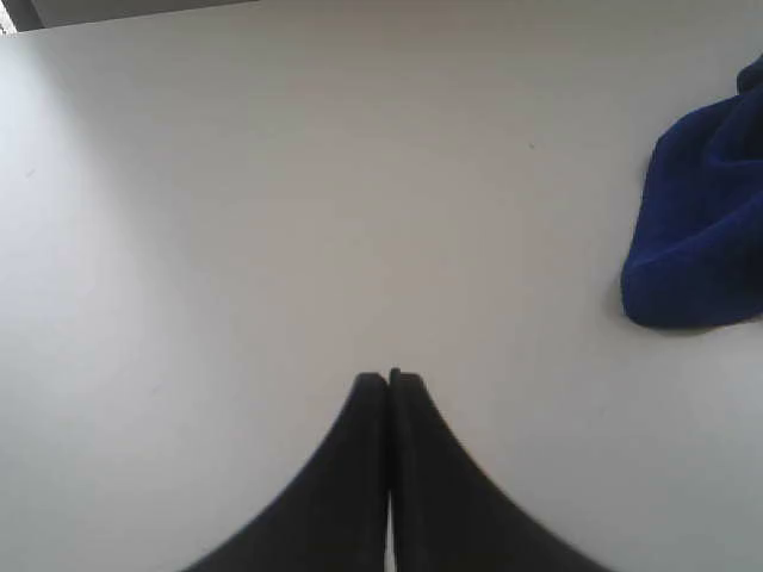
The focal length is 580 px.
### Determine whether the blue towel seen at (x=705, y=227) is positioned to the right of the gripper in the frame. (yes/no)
Yes

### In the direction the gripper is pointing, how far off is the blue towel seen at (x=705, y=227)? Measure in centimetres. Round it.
Looking down the gripper's axis, the fingertips are behind the blue towel seen at (x=705, y=227) by 20 centimetres.

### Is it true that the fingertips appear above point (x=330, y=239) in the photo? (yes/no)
No.

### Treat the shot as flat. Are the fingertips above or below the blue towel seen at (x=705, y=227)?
The fingertips appear below the blue towel seen at (x=705, y=227) in the shot.

